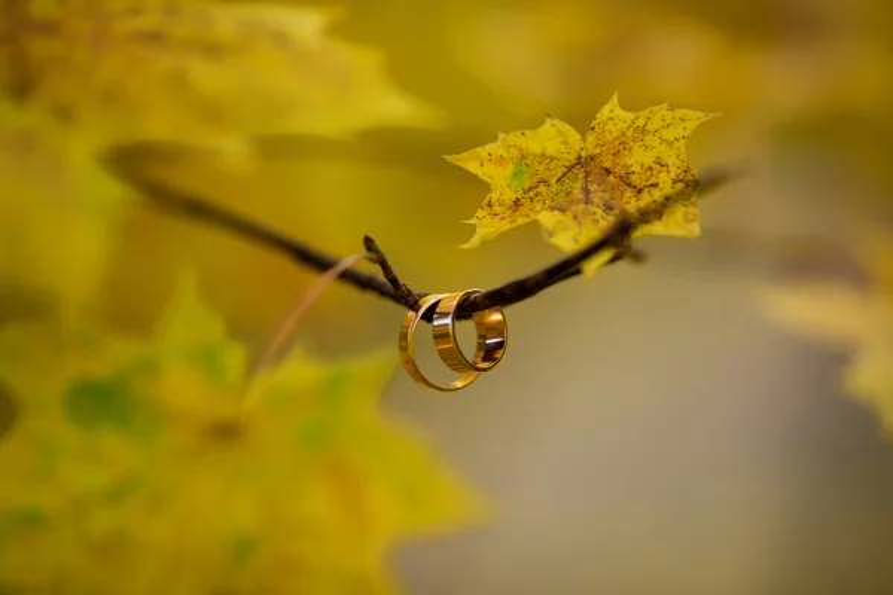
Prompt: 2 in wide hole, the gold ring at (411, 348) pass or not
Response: Yes

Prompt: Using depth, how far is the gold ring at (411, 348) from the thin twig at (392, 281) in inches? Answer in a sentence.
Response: They're about 0.6 in apart.

